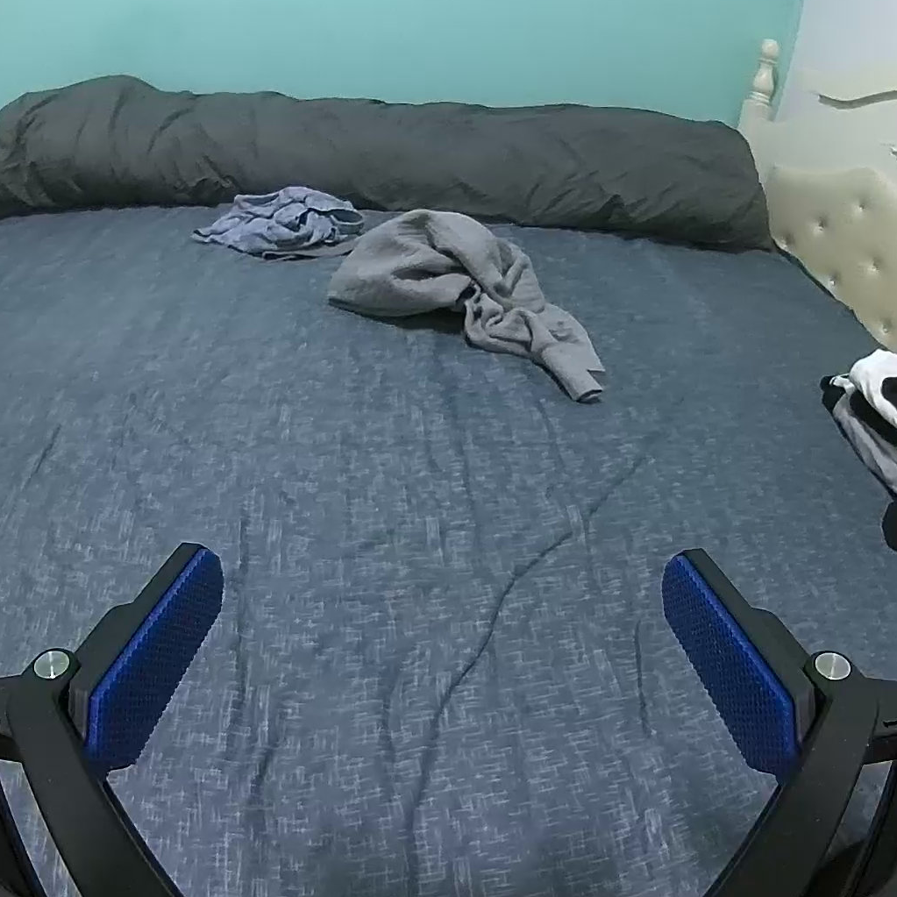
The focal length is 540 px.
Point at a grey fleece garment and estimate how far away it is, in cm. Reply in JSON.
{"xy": [427, 259], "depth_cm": 68.4}
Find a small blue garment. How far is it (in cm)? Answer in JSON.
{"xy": [295, 219], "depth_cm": 84.0}
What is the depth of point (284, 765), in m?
0.288
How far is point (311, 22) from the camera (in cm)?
101.8
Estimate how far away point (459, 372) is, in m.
0.663
